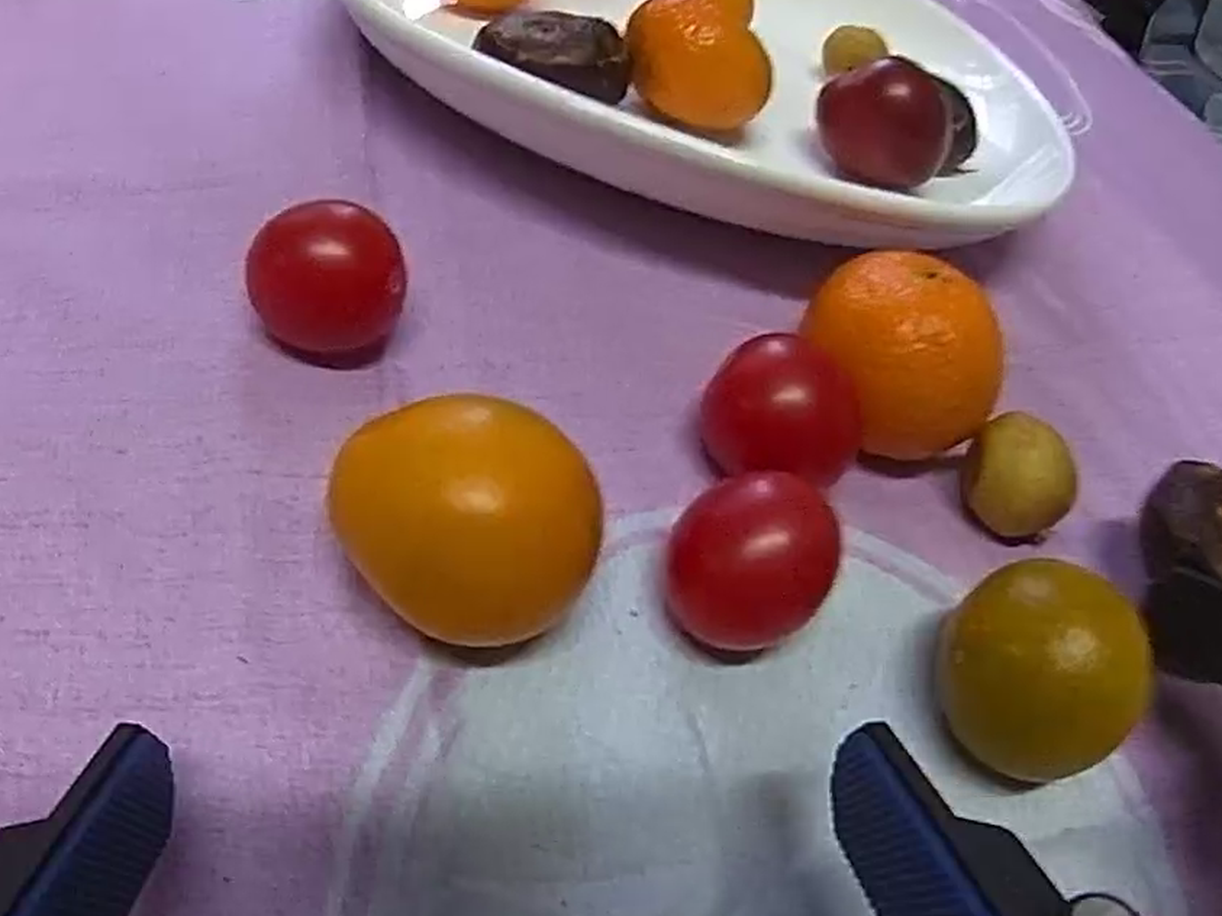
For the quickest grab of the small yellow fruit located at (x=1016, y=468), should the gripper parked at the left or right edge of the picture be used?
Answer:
right
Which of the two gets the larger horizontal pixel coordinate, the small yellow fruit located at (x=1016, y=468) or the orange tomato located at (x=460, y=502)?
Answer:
the small yellow fruit
